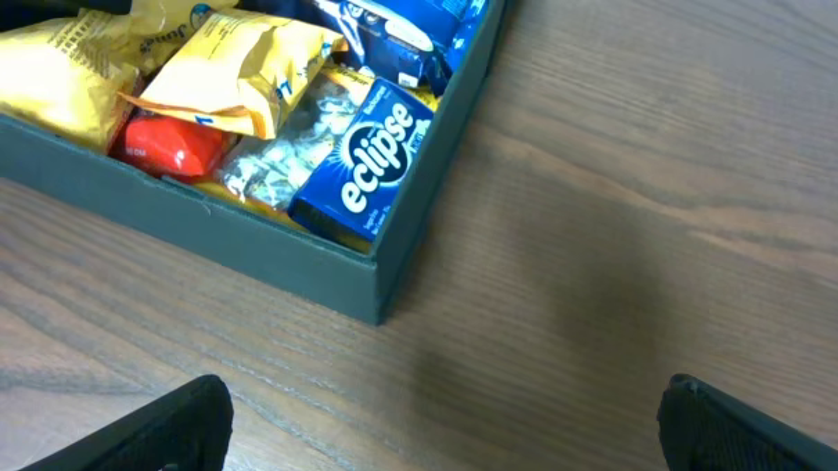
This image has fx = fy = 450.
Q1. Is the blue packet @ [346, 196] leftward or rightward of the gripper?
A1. Looks like left.

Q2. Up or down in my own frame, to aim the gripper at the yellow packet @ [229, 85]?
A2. Move the gripper up.

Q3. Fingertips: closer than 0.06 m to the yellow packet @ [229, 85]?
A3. No.

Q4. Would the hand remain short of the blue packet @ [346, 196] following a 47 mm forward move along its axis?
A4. Yes.

